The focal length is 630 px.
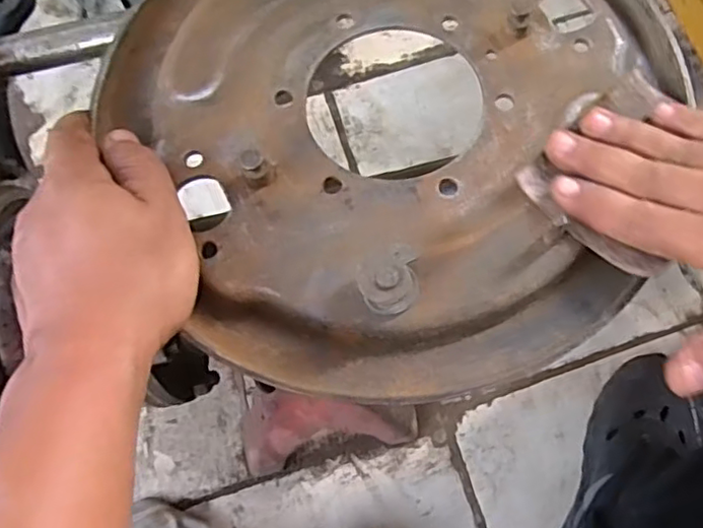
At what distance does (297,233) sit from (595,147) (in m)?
0.148

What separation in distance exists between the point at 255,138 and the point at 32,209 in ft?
0.336

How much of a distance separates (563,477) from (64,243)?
502 millimetres

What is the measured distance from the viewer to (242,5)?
13.92 inches

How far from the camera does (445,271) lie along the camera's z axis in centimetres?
29.1

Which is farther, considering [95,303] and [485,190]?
[485,190]

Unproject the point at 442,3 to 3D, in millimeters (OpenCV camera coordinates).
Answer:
(51, -143, 346)

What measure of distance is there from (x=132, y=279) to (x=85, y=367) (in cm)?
4.1

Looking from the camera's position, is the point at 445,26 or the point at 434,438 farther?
the point at 434,438

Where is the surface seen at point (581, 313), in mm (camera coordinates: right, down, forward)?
(111, 24, 290)

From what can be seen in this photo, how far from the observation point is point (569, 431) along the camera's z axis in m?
0.605

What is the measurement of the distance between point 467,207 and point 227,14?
0.168m

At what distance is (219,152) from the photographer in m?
0.329

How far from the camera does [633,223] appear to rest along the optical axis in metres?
0.271

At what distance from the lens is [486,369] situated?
11.29 inches

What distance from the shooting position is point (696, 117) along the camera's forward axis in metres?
0.290

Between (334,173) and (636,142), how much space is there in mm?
148

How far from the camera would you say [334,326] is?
29.3 cm

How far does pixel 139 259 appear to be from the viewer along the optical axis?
0.914 ft

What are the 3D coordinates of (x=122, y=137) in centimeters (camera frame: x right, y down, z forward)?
(-10.7, -6.0, 32.2)

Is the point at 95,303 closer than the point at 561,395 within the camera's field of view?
Yes

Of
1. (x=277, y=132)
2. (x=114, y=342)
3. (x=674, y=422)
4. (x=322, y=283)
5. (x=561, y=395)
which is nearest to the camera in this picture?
(x=114, y=342)

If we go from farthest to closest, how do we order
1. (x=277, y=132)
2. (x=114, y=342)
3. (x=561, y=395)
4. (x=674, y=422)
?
(x=561, y=395), (x=674, y=422), (x=277, y=132), (x=114, y=342)
